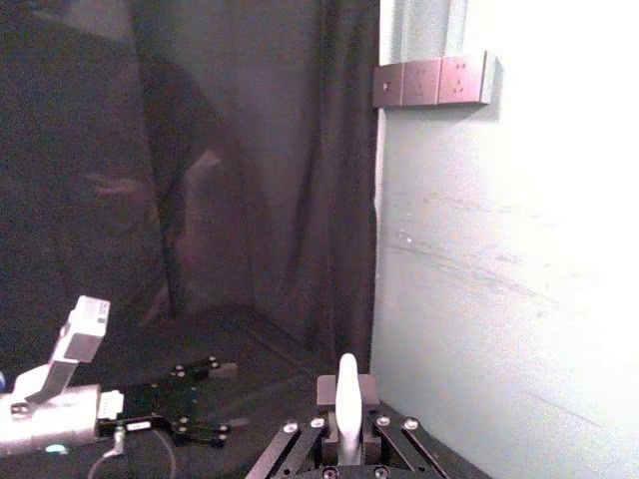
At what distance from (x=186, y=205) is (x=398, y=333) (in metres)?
0.593

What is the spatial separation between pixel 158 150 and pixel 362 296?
576 mm

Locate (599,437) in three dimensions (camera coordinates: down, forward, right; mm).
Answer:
(337, 664, 478)

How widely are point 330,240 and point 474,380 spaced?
0.446 metres

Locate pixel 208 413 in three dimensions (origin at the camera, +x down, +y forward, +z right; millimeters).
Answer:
(262, 590, -167)

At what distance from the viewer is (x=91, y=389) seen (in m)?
0.407

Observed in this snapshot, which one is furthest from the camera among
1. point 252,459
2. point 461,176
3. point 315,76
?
point 315,76

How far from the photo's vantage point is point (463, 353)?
0.847m

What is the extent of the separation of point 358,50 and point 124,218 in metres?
0.614

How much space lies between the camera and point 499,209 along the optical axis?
741 mm

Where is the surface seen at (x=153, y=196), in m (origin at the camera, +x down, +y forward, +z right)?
(-0.090, 0.801, -0.338)

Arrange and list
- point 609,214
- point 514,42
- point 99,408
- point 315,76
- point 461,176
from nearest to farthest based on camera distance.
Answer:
point 99,408, point 609,214, point 514,42, point 461,176, point 315,76

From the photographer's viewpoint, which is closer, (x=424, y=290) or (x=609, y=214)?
(x=609, y=214)

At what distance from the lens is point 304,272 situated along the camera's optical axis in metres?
0.988

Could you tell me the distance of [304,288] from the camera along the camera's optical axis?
100.0 cm

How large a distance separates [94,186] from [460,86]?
713 millimetres

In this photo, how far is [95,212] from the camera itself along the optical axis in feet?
2.479

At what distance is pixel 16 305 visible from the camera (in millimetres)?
740

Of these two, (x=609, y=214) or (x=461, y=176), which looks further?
(x=461, y=176)

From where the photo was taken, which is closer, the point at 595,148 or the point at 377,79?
the point at 595,148

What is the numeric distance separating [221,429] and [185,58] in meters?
0.665

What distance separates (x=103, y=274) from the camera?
79.7 centimetres

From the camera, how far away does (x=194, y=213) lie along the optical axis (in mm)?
856
